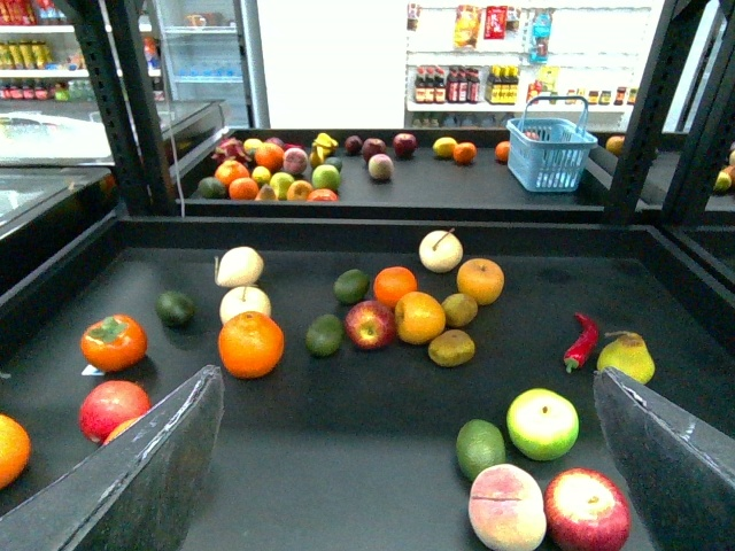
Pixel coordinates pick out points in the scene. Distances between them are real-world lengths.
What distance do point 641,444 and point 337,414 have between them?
22.38 inches

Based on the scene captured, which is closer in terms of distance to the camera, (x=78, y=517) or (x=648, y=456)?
(x=78, y=517)

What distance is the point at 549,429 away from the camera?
53.6 cm

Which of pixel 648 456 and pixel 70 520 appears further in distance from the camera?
pixel 648 456

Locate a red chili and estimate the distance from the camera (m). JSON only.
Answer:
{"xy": [582, 340], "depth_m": 0.731}

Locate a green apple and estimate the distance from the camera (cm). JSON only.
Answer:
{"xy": [542, 424], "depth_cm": 54.0}

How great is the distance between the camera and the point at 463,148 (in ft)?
5.492

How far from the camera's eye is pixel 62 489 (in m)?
0.066

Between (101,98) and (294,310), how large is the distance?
1.944ft

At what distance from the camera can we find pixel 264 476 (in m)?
0.547

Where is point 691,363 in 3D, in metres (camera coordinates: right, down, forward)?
(0.511, 0.130, 0.714)

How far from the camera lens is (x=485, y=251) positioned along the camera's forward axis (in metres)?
1.027

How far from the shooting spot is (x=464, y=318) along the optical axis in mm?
786

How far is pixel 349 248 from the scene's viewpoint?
103.7 cm

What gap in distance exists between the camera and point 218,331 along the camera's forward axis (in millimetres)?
783

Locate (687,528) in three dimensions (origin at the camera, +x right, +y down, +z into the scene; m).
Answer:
(0.054, 0.041, 0.076)

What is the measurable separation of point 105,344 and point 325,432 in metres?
0.350

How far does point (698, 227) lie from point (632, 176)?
0.700 feet

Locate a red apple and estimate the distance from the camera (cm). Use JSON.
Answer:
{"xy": [370, 325], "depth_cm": 71.4}

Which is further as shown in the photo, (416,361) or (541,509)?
(416,361)
